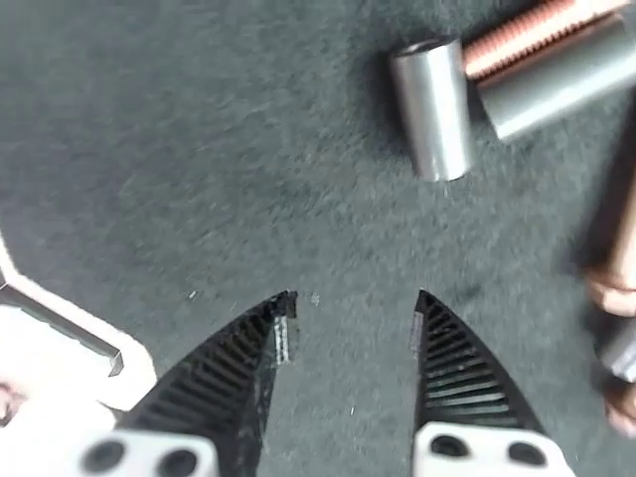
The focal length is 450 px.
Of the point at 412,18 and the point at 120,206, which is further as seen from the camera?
the point at 120,206

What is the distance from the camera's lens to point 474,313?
18.2cm

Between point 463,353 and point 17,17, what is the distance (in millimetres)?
159

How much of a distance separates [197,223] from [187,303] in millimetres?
41

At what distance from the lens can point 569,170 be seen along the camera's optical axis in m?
0.148

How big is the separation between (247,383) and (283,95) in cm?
8.9

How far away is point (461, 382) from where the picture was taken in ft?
0.303

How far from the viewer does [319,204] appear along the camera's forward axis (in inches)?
6.40

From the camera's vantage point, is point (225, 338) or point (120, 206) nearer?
point (225, 338)

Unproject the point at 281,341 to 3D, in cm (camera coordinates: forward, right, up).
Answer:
(12.0, -0.9, -2.9)

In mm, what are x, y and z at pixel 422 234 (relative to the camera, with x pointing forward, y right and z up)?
(165, 40, -1)

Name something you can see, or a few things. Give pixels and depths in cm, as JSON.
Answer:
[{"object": "grey sleeve", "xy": [432, 107], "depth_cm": 12.4}, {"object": "threaded bolt", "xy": [526, 35], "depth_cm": 12.1}]

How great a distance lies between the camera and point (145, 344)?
0.207 meters

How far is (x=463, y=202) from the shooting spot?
0.517ft

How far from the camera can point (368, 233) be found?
0.549ft

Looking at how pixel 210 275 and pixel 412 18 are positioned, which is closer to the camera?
pixel 412 18

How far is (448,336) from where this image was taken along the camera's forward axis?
0.107 metres

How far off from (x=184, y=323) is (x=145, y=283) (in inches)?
0.98
